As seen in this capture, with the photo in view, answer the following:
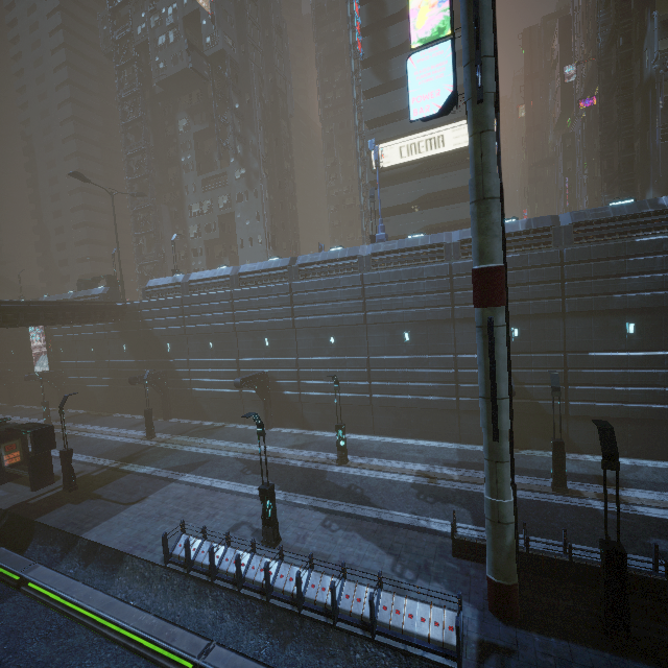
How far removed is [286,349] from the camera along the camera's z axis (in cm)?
2730

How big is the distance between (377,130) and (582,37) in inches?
1178

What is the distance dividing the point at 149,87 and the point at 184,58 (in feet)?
28.3

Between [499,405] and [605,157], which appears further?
[605,157]

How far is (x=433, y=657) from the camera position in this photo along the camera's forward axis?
8.84m

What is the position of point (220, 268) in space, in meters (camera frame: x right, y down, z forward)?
(-10.31, -5.94, 30.42)

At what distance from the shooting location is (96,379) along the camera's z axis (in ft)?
124

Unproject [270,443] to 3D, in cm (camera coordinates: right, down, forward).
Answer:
(-470, 812, 2488)

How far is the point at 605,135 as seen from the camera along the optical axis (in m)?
30.9

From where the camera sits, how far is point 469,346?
21.5m

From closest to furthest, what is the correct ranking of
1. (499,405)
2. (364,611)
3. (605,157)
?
(499,405) < (364,611) < (605,157)

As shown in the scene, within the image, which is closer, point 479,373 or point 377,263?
point 479,373

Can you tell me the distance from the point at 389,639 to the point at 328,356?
18084mm

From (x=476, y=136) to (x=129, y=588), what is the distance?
64.4 feet

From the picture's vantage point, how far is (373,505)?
627 inches

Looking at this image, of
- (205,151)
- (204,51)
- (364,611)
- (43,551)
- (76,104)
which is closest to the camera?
(364,611)

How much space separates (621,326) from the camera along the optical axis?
18250 mm

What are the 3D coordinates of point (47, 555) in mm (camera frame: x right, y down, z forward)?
(-13149, 10179, 15328)

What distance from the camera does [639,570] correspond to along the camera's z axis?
36.5ft

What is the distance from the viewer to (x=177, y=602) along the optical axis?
12.1 m

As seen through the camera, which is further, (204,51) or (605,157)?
(204,51)

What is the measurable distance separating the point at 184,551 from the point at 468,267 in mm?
20673

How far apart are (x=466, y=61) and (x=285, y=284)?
19.4 meters
